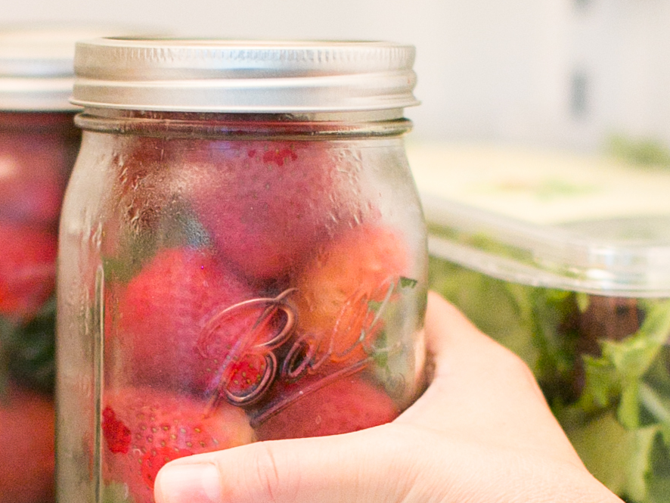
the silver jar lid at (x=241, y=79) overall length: 3.4 in
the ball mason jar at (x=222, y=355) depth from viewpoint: 28.6 in
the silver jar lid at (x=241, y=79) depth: 28.1 in
